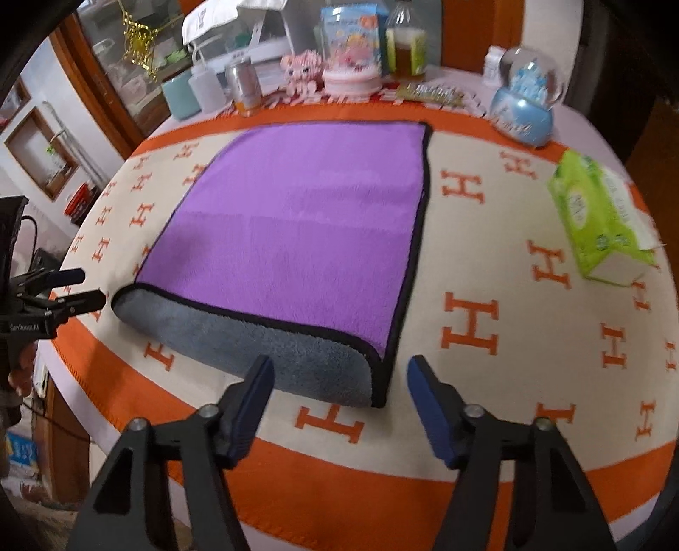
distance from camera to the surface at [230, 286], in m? Looks like 0.215 m.
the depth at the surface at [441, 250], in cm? Maybe 20.8 cm.
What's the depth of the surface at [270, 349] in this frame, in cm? Approximately 17.4 cm.
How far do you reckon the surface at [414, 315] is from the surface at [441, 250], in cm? I'd say 6.4 cm.
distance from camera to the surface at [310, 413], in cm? Looks like 16.8 cm.
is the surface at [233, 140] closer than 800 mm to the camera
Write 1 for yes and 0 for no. 1
